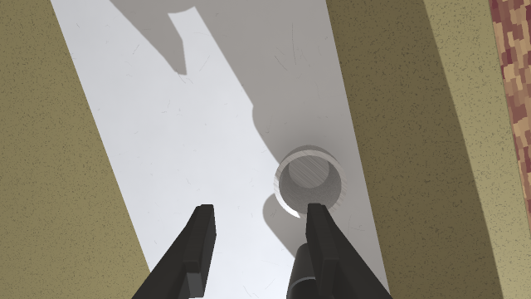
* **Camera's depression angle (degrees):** 76
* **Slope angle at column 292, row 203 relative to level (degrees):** 86
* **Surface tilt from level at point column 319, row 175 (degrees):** 0
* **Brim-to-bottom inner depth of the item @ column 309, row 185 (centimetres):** 5.0
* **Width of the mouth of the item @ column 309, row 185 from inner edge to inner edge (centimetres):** 4.8
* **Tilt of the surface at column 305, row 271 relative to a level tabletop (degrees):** 85
